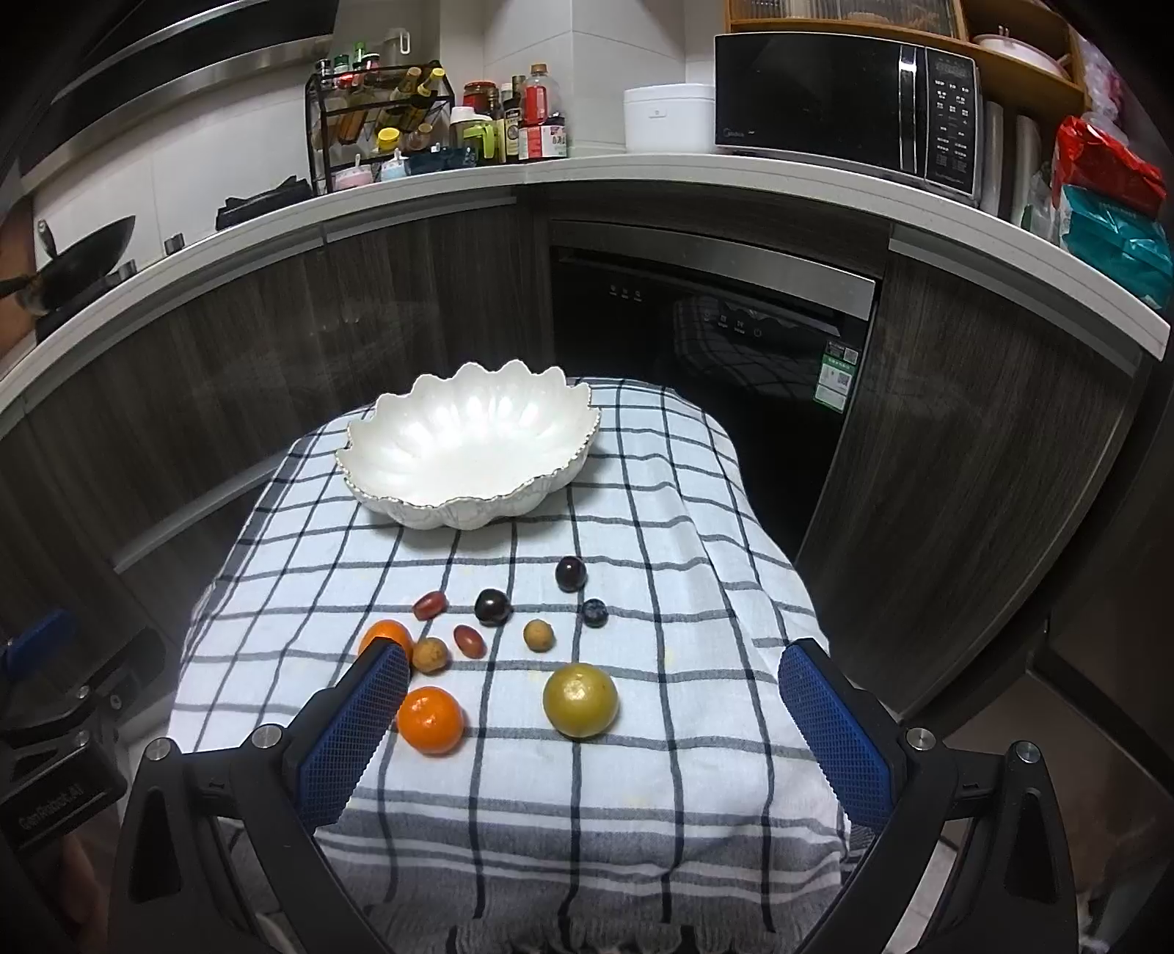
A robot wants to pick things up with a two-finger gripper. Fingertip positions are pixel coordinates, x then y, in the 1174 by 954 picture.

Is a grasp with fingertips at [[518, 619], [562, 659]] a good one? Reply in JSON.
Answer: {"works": true}

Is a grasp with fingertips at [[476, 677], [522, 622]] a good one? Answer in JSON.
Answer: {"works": false, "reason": "misses"}

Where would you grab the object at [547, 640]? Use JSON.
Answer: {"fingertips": [[511, 644], [566, 633]]}

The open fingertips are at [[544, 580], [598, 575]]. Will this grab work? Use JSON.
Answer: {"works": true}

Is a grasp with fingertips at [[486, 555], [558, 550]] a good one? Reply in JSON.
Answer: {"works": false, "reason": "misses"}

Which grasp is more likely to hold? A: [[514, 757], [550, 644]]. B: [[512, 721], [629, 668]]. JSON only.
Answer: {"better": "B", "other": "slips"}

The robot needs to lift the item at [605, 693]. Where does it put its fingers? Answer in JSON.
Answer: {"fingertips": [[530, 713], [632, 702]]}

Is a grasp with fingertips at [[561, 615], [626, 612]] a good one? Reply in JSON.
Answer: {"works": true}

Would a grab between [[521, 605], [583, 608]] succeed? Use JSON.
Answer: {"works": false, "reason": "finger_hits_object"}

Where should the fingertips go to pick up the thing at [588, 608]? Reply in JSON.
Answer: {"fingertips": [[569, 614], [619, 613]]}

